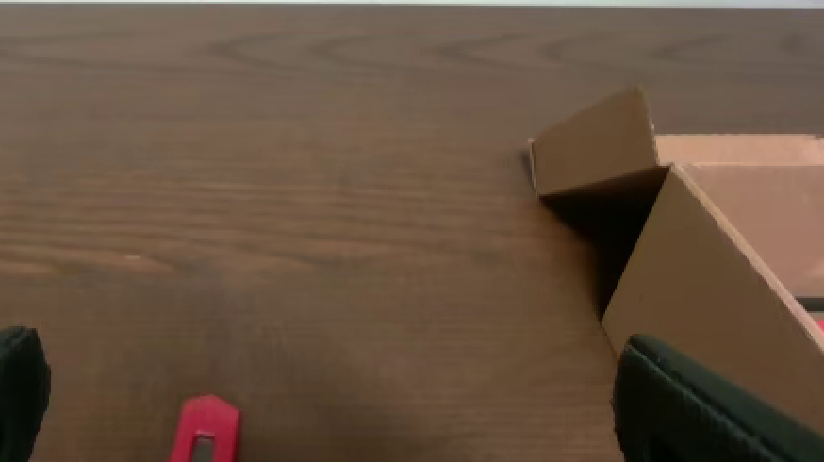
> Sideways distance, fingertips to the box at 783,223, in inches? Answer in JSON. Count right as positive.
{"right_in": 7.9}
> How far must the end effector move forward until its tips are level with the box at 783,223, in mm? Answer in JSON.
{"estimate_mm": 155}
